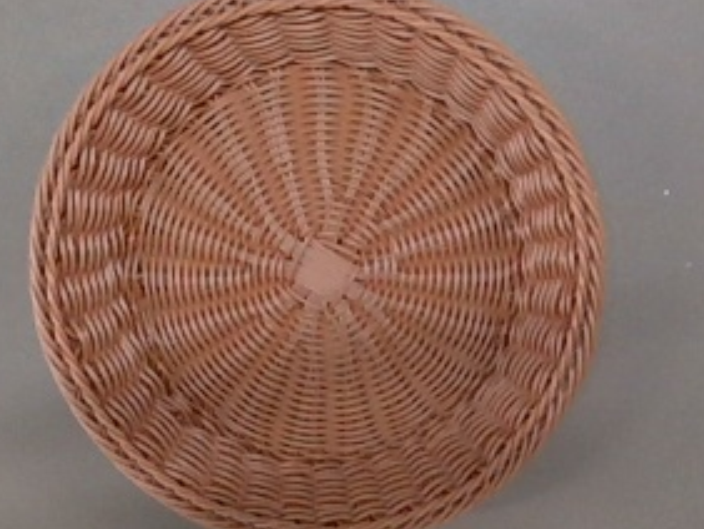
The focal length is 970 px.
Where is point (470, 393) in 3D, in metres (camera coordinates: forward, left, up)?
(0.542, -0.067, -0.073)

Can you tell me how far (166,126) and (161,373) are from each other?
136 mm

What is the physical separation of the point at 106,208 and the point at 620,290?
0.289 m

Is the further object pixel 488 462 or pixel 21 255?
pixel 21 255

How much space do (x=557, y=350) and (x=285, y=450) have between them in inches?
6.52

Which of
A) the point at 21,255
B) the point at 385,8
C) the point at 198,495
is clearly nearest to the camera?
the point at 385,8

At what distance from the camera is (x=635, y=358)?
0.557 meters

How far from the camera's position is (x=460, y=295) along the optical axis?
21.29 inches

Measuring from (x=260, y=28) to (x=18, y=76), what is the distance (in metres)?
0.143

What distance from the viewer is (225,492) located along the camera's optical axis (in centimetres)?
52.5

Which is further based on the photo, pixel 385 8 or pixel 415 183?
pixel 415 183

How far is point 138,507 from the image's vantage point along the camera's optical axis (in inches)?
22.50

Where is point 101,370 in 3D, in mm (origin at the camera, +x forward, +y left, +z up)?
(522, 135, -58)

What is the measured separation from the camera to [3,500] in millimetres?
573

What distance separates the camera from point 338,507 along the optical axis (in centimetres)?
52.5

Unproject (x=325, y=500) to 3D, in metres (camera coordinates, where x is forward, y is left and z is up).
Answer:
(0.529, 0.014, -0.132)

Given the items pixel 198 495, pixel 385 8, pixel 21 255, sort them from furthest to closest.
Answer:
pixel 21 255
pixel 198 495
pixel 385 8

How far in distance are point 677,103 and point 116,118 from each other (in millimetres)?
300

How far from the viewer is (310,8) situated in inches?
19.29

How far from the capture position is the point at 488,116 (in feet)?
1.689

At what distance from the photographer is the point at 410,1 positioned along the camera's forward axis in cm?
48.4

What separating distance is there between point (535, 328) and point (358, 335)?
0.324ft
